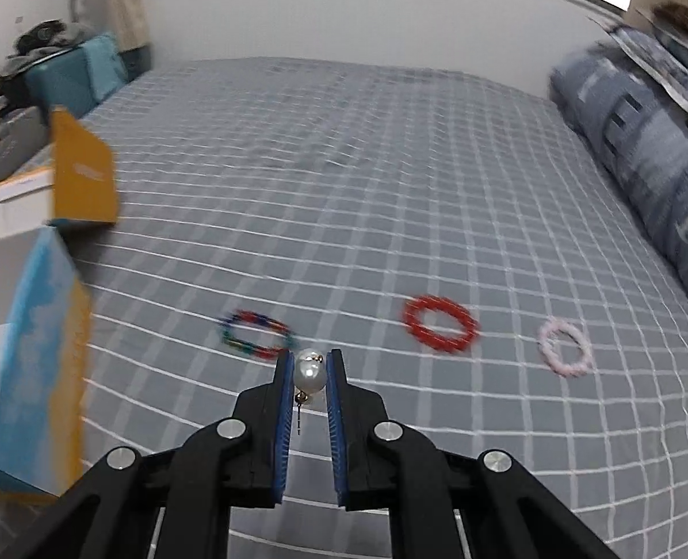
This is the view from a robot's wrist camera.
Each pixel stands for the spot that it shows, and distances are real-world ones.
Question: What is the Euclidean distance between the spot at pixel 254,3 and the spot at pixel 549,152?
Answer: About 98.4 centimeters.

Question: What depth would a depth sensor at the camera report for the spot at pixel 65,356?
Answer: About 23.7 centimeters.

Question: depth of the spot at pixel 549,152
Answer: About 71.6 centimeters.

